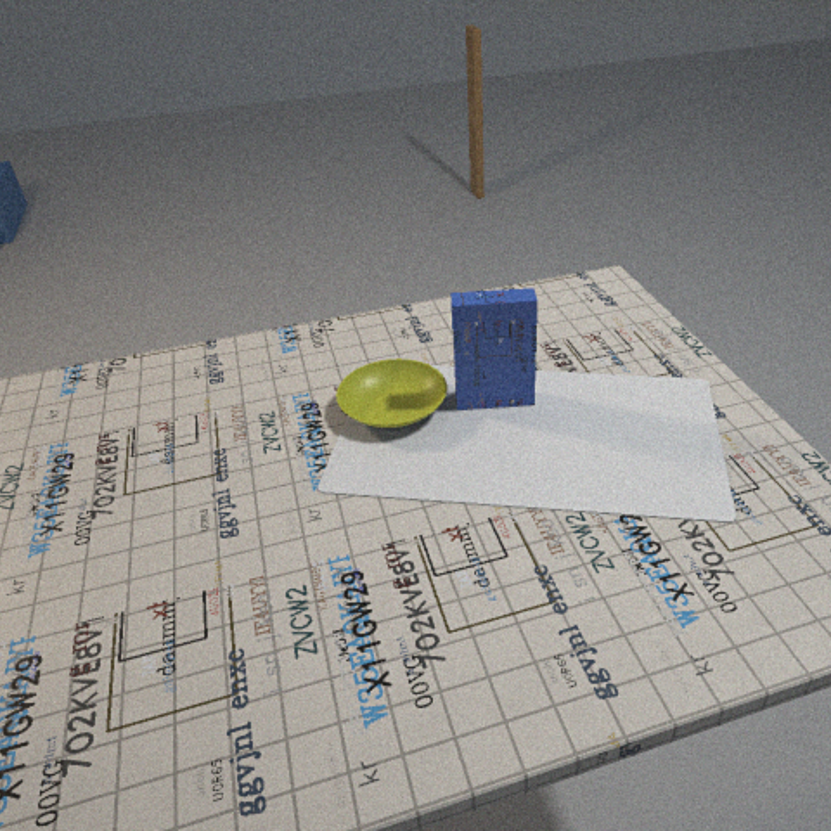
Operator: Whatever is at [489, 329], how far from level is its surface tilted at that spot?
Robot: 90 deg
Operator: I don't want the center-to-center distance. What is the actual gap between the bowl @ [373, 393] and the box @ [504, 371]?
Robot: 1.0 centimetres
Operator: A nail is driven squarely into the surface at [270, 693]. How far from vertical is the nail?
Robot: 0 deg
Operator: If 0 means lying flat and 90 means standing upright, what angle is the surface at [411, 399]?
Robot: 1 deg
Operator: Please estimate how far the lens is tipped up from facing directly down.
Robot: 52 deg
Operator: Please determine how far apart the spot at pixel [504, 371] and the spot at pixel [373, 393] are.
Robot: 17.6 centimetres
